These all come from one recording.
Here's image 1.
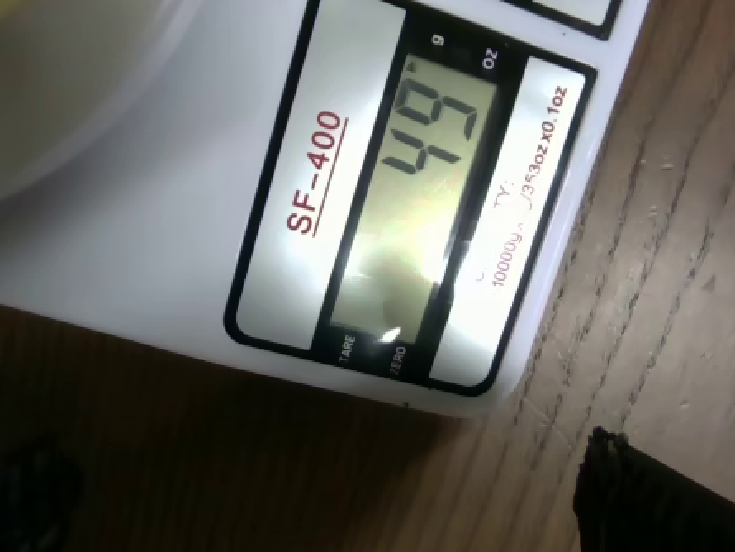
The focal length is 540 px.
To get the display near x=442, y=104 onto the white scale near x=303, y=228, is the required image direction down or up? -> down
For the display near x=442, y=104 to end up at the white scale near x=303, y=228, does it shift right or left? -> left
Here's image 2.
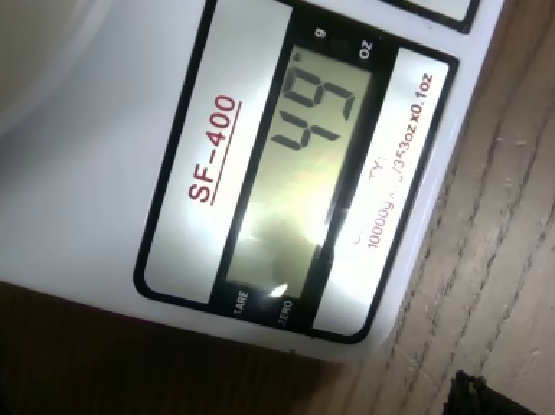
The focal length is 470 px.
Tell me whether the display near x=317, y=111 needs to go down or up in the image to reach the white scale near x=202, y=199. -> down
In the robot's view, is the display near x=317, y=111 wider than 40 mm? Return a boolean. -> false
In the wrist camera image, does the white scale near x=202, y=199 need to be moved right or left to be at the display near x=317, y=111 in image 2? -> right
